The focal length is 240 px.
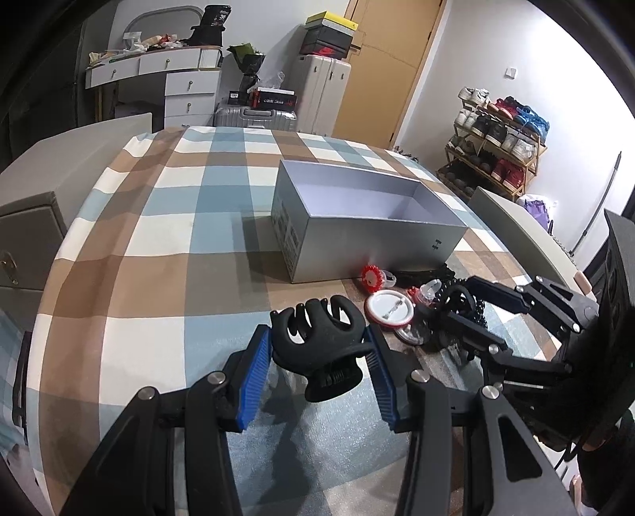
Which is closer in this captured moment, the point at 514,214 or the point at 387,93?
the point at 514,214

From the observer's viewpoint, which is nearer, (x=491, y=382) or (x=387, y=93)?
(x=491, y=382)

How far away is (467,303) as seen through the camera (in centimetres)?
15.6

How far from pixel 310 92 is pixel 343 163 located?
1.23 m

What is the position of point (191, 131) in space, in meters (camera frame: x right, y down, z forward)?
(-0.256, -0.282, 0.385)

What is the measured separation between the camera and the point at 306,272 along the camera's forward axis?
19.1cm

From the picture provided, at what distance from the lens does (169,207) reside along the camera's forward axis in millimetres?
222

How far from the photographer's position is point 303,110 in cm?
132.5

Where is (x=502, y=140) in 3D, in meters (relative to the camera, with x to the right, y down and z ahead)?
(1.116, -0.795, 1.002)

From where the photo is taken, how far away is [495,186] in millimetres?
1219

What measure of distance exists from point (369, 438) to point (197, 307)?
14.3cm

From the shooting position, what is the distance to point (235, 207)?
0.25 m

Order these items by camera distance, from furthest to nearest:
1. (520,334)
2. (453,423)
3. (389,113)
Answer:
1. (389,113)
2. (520,334)
3. (453,423)

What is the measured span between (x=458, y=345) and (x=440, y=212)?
15.1cm

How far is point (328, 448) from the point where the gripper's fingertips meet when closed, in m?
0.07

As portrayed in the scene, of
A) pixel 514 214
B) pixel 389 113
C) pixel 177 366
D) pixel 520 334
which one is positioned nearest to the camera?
pixel 177 366

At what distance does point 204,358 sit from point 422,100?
8.757ft

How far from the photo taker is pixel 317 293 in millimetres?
193

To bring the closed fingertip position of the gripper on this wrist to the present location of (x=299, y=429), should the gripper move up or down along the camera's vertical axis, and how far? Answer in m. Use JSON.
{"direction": "down", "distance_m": 0.055}

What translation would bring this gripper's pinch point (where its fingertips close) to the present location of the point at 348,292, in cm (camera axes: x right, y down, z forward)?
(2.5, -1.7, 7.1)

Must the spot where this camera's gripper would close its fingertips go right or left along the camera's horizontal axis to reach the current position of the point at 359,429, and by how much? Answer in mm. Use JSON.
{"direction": "right", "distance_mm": 25}

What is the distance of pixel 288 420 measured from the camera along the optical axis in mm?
120

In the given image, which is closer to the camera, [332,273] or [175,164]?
[332,273]

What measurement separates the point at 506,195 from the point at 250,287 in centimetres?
162.3

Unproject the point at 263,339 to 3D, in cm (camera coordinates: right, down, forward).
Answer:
(-2.4, 3.0, 10.2)

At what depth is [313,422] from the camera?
123 mm

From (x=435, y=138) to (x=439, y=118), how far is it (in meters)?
0.21
